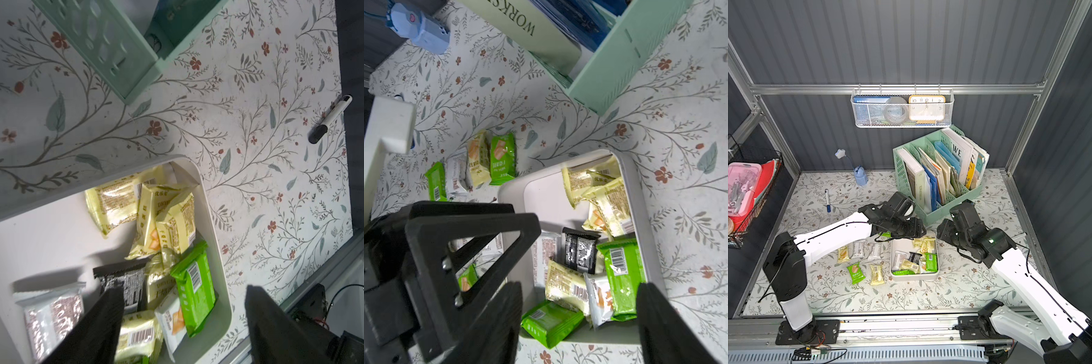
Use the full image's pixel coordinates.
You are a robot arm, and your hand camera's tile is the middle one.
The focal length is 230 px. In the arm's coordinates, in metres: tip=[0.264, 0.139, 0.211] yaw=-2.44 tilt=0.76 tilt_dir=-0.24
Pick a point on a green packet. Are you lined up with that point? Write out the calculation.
Green packet: pixel (623, 268)
Spot straight below the gripper: (667, 229)
Offset right in the picture ≈ -0.037 m
Offset up in the picture ≈ -0.034 m
Picture right, in the arm's axes = (cos(yaw), sin(yaw)) = (cos(-2.44), sin(-2.44)) = (-0.764, -0.645)
Picture up, in the arm's axes = (-sin(yaw), cos(yaw)) = (0.645, -0.764)
Move = offset right × picture right + offset up × picture up = -0.037 × (-0.764, -0.645) + (-0.034) × (0.645, -0.764) = (0.006, 0.050) m
Target = tip + move = (0.264, 0.139) + (0.006, 0.050) = (0.270, 0.189) m
Distance to move = √(0.006² + 0.050²) = 0.050 m
Lined up (within 0.02 m)? 0.050 ≥ 0.02, so no
